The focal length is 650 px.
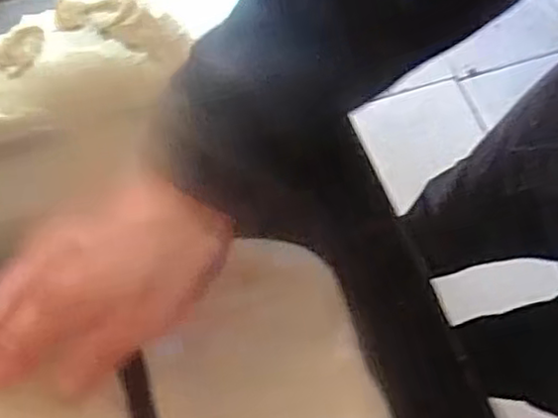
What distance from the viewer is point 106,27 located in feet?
1.576

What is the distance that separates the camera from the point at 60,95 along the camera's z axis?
472 mm

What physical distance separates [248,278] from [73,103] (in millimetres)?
200

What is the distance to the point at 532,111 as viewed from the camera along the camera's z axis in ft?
2.119

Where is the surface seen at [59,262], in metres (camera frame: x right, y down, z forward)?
(-0.103, 0.025, 0.298)

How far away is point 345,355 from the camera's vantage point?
38.0 centimetres

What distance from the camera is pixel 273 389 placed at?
0.374 meters

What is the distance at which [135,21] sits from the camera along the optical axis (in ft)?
1.552

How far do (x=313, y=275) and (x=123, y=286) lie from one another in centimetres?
13.9

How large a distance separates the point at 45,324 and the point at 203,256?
0.279 ft

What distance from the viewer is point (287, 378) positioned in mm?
376

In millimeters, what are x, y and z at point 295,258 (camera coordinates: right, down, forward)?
(7, 28, 395)

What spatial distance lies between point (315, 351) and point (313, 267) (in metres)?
0.046

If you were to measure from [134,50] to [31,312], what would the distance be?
246mm

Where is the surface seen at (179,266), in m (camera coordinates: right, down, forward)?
(-0.045, 0.025, 0.287)

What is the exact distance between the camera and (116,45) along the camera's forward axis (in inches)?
18.87

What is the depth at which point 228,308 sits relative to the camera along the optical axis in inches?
15.10

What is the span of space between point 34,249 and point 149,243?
0.081 metres
